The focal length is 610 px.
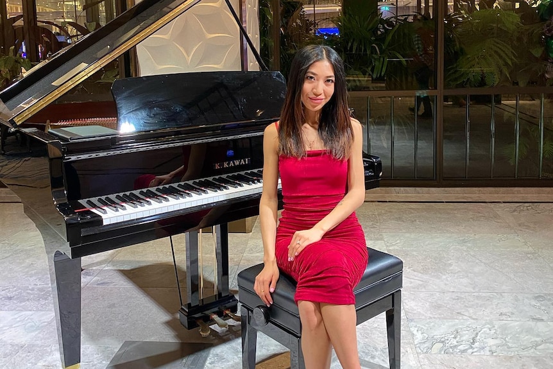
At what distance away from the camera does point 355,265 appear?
2.07 metres

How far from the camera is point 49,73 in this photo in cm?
254

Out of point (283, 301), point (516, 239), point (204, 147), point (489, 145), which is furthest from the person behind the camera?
point (489, 145)

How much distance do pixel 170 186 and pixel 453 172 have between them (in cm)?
379

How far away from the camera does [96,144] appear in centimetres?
227

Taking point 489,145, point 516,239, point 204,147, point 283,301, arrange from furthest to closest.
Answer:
point 489,145 → point 516,239 → point 204,147 → point 283,301

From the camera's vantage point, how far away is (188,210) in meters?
2.32

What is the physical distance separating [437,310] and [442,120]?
2797 mm

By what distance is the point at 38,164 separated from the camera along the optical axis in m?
2.31

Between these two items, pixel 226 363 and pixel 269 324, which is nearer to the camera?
pixel 269 324

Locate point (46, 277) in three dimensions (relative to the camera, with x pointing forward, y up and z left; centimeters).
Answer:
(372, -56, 139)

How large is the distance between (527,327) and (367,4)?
3.49 m

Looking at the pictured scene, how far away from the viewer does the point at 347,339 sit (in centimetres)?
193

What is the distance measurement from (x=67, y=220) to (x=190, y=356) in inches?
38.3

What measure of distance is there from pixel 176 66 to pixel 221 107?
1.70 meters

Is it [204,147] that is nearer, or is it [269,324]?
[269,324]

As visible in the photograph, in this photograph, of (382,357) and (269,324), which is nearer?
(269,324)

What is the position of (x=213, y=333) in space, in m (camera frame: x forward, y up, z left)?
(2.90, -0.70, 0.30)

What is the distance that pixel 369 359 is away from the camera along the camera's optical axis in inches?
104

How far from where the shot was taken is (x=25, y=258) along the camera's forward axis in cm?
407

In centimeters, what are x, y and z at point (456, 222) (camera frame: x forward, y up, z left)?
(464, -29, -136)

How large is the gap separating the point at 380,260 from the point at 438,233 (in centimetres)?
229

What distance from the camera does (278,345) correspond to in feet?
9.10
